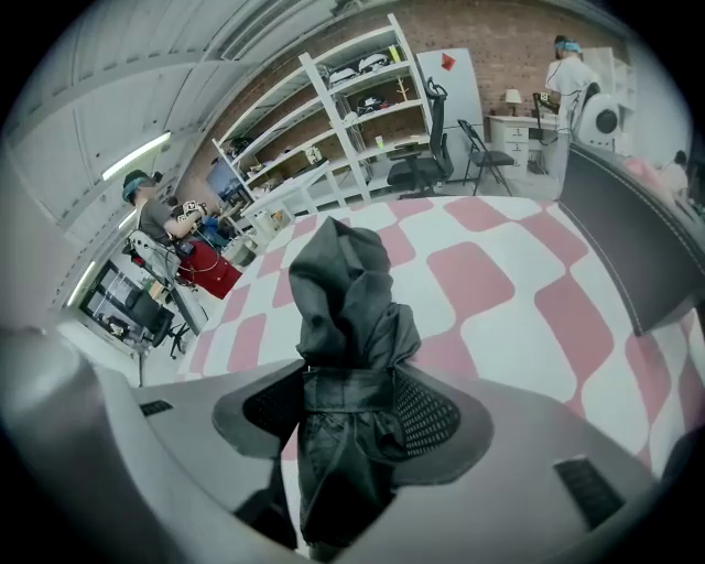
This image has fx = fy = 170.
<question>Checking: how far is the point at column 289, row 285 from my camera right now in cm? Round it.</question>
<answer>26 cm</answer>
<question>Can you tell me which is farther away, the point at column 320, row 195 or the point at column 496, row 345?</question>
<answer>The point at column 320, row 195</answer>
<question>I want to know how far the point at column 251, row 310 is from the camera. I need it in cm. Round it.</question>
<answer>26 cm</answer>
